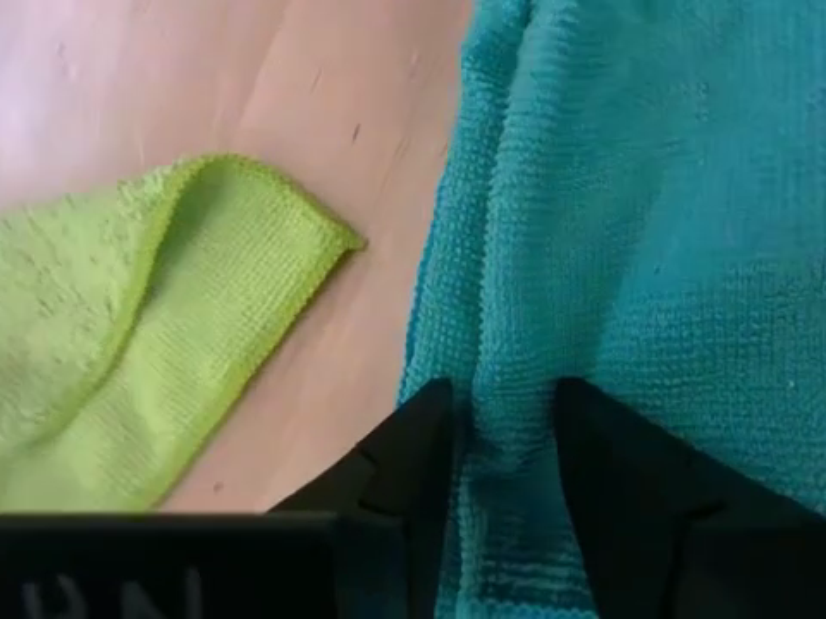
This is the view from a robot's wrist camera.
Input: Suppose the photo fades out column by column, beginning on the right. Is the teal cloth at (685, 232) gone before the middle of the picture?
Output: Yes.
Input: Which side, right or left, should the arm veer to avoid clipping the lime green towel at (97, 310)?
Output: Right.
Input: Is the claim 'the teal cloth at (685, 232) is not on the right side of the photo' correct?
Output: No.
